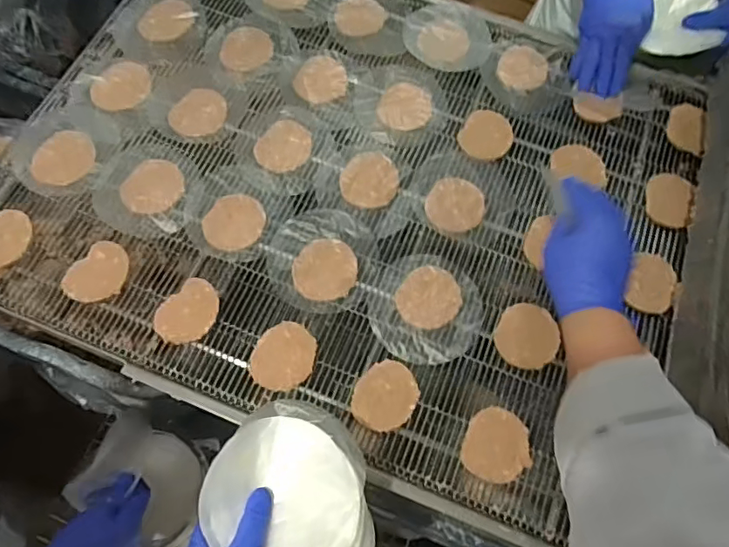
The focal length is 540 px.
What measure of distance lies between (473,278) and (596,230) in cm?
15.0

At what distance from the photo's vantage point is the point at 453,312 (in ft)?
1.90

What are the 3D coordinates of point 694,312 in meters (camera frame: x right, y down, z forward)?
(0.314, 0.037, 0.509)

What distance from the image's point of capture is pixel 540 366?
0.56m

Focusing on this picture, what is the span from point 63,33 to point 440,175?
71.4 centimetres

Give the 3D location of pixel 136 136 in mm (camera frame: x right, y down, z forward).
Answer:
(-276, -166, 648)

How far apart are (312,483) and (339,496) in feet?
0.08

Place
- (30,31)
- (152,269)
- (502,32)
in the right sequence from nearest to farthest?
(152,269) < (502,32) < (30,31)

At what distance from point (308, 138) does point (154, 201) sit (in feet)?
0.64

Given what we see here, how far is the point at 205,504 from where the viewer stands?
0.42 m

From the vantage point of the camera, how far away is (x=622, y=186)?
660 mm

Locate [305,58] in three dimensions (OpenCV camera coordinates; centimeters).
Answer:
(-7.7, -28.0, 69.9)

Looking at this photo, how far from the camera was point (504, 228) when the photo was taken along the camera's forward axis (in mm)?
629

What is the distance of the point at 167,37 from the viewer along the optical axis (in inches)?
28.09

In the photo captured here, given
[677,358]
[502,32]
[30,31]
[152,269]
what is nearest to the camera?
[677,358]

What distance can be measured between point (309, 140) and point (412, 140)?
12.8cm

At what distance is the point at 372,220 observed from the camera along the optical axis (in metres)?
0.62

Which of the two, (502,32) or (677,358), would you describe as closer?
(677,358)

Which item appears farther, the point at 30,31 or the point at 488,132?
the point at 30,31

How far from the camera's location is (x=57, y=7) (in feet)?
2.92

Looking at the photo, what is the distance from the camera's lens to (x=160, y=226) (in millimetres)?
601

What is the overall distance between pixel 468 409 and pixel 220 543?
262mm

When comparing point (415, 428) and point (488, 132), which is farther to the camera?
point (488, 132)
